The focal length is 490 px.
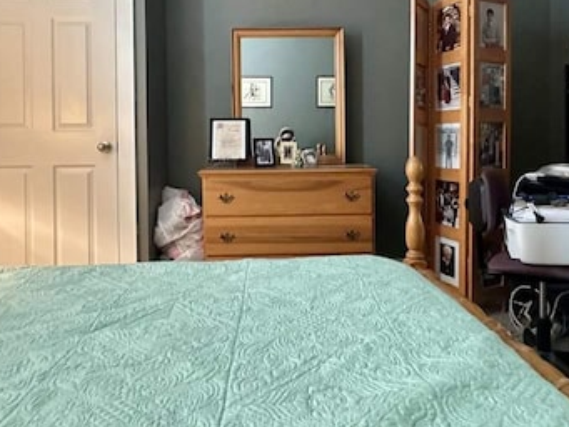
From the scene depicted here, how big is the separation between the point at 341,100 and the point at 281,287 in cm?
220

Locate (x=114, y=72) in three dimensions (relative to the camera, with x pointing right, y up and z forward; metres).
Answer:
(-0.95, 0.79, 2.68)

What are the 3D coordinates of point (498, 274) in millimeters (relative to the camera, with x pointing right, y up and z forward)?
(923, -249, 2170)

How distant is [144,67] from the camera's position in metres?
2.70

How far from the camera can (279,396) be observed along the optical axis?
2.40 feet

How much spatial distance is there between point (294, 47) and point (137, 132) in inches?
45.7

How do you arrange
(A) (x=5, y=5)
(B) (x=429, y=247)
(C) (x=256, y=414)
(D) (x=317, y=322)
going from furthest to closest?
(B) (x=429, y=247) → (A) (x=5, y=5) → (D) (x=317, y=322) → (C) (x=256, y=414)

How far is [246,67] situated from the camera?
10.4ft

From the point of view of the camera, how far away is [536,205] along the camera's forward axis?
6.96ft

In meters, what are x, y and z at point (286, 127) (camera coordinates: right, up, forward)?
(0.01, 0.58, 3.19)

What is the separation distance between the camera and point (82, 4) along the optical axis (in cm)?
262

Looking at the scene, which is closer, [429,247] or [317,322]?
[317,322]

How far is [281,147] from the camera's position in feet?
10.4

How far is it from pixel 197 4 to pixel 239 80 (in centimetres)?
58

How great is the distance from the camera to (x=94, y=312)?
3.54 feet

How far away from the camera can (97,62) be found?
267 cm

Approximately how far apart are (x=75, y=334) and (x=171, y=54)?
2.58 metres

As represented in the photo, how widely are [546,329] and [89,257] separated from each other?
91.4 inches

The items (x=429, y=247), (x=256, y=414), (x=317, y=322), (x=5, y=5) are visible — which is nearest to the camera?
(x=256, y=414)

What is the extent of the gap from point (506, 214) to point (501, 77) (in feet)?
3.62

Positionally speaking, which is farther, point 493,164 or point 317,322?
point 493,164

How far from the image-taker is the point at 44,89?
2.68 metres

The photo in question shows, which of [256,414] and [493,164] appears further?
[493,164]
